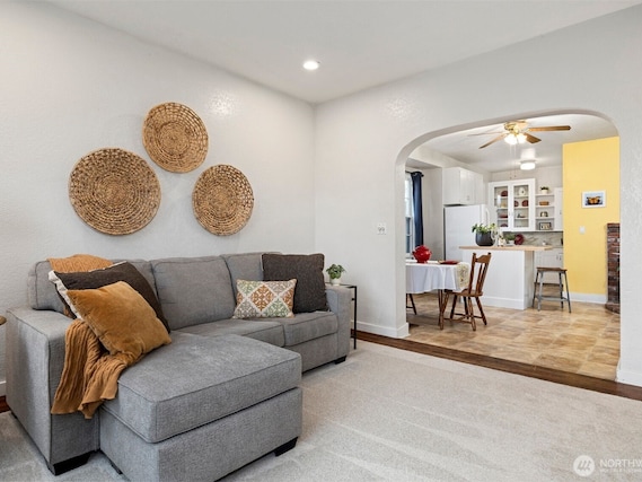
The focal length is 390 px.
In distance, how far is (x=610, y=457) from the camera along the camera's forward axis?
1922mm

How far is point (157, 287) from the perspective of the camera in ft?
9.17

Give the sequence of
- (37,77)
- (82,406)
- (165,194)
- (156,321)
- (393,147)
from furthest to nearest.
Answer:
(393,147)
(165,194)
(37,77)
(156,321)
(82,406)

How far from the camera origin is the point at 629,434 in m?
2.14

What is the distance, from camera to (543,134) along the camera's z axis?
608 cm

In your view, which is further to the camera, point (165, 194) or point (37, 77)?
point (165, 194)

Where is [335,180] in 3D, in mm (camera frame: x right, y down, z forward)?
(173, -728, 4604)

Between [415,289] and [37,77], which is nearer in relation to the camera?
[37,77]

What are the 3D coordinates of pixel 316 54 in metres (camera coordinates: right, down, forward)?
(-0.04, -1.67, 3.45)

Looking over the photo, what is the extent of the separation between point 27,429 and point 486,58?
13.9ft

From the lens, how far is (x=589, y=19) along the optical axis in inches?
116

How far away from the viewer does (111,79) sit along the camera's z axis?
2.99m

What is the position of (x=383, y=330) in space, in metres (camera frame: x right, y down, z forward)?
(0.67, 0.97, 4.19)

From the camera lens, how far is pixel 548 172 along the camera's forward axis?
8727 millimetres

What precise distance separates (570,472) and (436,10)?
2.93 m

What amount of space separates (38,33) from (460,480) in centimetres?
370

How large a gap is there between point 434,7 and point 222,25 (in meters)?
1.58

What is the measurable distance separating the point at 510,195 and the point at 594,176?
2645 mm

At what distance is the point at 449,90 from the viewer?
12.1 ft

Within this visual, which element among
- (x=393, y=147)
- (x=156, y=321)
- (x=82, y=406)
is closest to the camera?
(x=82, y=406)

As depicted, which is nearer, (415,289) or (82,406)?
(82,406)

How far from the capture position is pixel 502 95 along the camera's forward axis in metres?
3.38

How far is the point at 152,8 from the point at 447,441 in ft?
11.1
